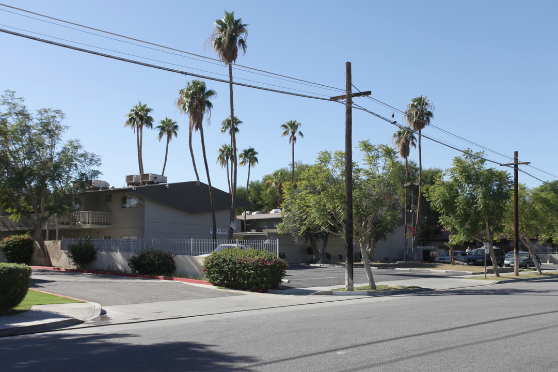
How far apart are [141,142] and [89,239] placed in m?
23.1

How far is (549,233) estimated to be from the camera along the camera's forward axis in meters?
35.3

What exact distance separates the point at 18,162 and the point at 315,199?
1985 centimetres

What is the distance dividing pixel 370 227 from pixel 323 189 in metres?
2.57

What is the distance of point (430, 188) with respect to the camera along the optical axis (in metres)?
28.5

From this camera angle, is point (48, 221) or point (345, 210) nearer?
point (345, 210)

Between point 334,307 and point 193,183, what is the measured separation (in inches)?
942

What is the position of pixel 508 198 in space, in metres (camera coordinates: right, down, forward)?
(12.73, 0.70, 26.98)

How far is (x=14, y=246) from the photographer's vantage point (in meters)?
31.5

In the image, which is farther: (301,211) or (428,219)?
(428,219)

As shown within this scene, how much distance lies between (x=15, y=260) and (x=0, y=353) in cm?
2679

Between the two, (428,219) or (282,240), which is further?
(428,219)

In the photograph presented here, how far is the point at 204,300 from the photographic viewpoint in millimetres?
16312

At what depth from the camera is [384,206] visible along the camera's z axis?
799 inches

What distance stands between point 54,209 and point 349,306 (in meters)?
21.8

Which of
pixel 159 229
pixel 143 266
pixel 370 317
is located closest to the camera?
pixel 370 317

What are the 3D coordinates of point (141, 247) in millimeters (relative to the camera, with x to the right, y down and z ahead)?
(-7312, 3257, 25938)

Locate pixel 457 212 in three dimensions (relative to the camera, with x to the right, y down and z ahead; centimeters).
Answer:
(1009, 148, 2759)

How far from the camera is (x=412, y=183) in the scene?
48.1m

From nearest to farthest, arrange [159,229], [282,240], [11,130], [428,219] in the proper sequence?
[11,130] → [159,229] → [282,240] → [428,219]

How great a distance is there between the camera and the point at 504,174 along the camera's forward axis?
26.7 m

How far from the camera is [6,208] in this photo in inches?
1238

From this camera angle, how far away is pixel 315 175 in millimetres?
20281
